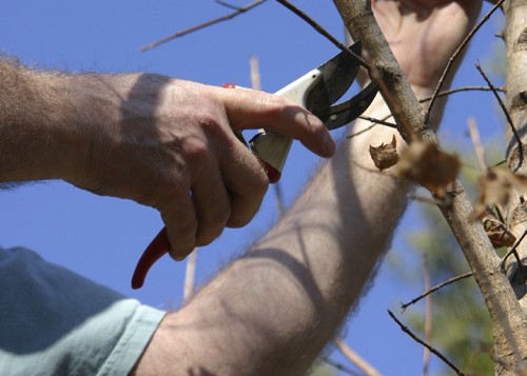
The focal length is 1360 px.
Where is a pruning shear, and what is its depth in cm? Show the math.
Position in the image: (277, 143)
Endpoints: (132, 278), (359, 55)
Span in the image = sqrt((359 - 132)^2 + (278 - 55)^2) = 318 px
Physical span ≈ 20.5 cm
Distance from the camera = focal length * physical span / span in the image = 1360 * 20.5 / 318 = 87.7 cm
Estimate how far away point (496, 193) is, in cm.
52.1
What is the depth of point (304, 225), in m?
1.201
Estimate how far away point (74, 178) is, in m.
0.824
